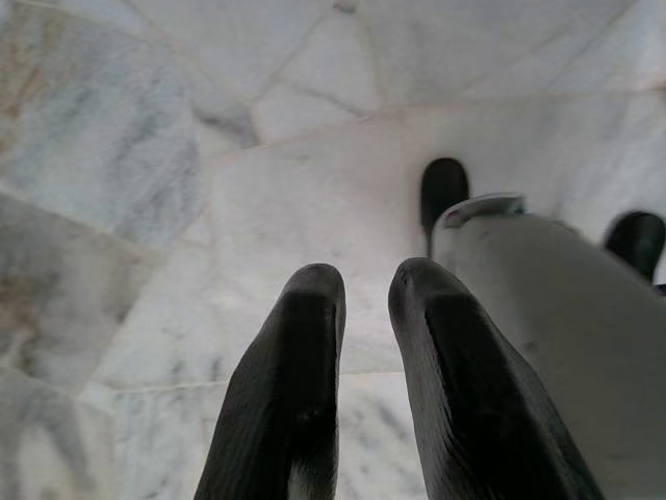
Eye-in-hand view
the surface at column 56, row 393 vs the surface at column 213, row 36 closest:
the surface at column 213, row 36
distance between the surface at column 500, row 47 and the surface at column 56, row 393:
39 inches
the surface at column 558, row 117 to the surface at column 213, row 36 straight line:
20 inches
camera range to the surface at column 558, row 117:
23 inches
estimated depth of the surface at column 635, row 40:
22 inches
